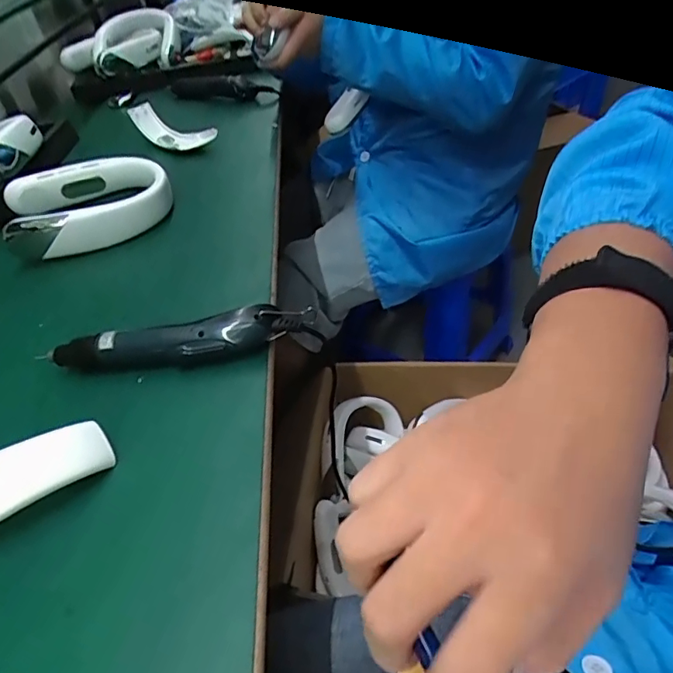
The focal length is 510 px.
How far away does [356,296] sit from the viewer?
1.01m

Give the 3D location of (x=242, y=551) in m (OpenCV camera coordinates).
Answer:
(-0.066, 0.151, 0.356)

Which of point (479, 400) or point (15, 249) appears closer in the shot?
point (479, 400)

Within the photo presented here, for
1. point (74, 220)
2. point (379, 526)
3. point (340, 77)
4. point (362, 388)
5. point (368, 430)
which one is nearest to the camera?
point (379, 526)

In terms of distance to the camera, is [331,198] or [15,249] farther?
[331,198]

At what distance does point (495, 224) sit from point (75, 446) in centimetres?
89.4

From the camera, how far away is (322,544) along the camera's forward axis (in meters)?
0.94

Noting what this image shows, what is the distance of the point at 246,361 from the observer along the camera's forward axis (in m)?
0.46

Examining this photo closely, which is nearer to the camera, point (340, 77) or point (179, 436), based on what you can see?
point (179, 436)

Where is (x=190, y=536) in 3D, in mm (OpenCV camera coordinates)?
(-104, 142, 362)

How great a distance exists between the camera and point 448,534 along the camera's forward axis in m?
0.17

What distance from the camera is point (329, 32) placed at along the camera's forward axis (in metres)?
0.69

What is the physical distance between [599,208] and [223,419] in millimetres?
315

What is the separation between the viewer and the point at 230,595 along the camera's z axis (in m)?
0.35

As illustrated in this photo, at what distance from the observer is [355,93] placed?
76.5 centimetres

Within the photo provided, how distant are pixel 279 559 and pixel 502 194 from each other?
0.80m

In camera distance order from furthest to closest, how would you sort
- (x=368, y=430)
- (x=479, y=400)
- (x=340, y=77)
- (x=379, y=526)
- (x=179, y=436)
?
(x=368, y=430), (x=340, y=77), (x=179, y=436), (x=479, y=400), (x=379, y=526)

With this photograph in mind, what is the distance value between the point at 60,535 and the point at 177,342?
0.569ft

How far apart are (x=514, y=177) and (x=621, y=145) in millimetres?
798

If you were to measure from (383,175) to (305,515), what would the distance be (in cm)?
64.9

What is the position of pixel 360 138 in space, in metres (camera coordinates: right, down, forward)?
(0.047, -0.395, 1.016)

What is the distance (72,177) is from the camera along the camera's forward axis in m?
0.70

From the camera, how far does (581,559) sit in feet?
0.53
